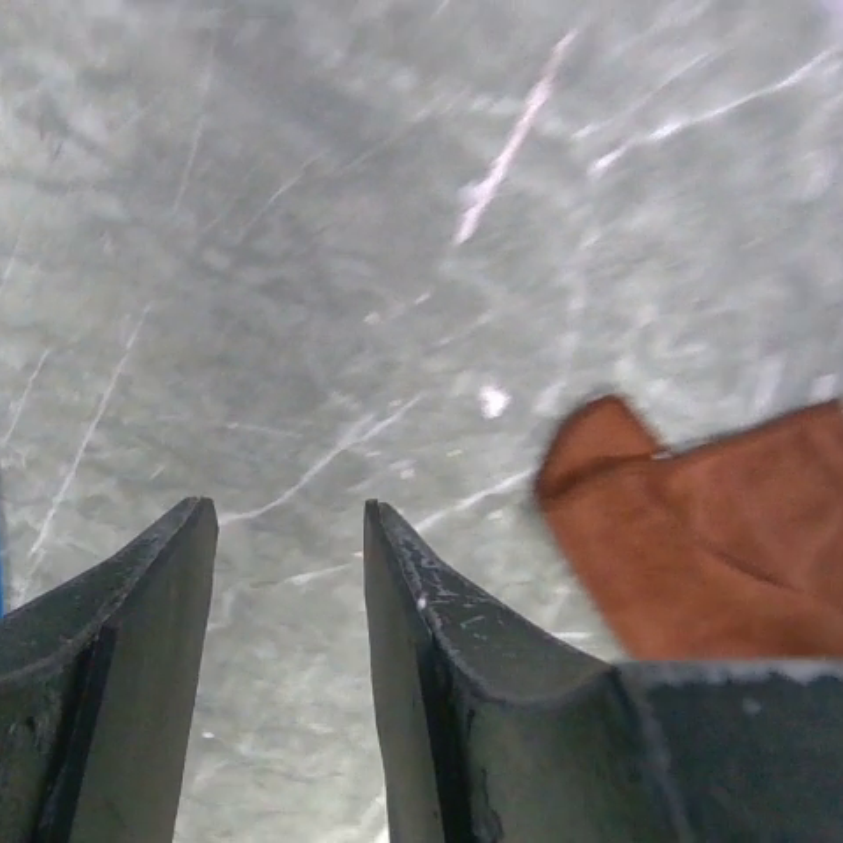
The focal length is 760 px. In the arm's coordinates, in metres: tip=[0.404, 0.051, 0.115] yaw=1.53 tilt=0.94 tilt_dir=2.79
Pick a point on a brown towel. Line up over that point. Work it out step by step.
Brown towel: pixel (710, 534)
Going straight down, the gripper lands at: (167, 475)
Gap right in the image ≈ 0.250 m
Gap up in the image ≈ -0.031 m
Image right, in the arm's axes = (cos(yaw), sin(yaw)) = (cos(1.53), sin(1.53)) = (0.041, 0.999)
Image up, in the arm's axes = (-sin(yaw), cos(yaw)) = (-0.999, 0.041)
Move = gap right · image right + gap up · image up = 0.250 · (0.041, 0.999) + (-0.031) · (-0.999, 0.041) = (0.041, 0.248) m
Target = tip + move = (0.404, 0.051) + (0.041, 0.248) = (0.445, 0.299) m
Distance to move = √(0.041² + 0.248²) = 0.251 m
Lined up before moving (within 0.02 m)? 0.251 ≥ 0.02, so no
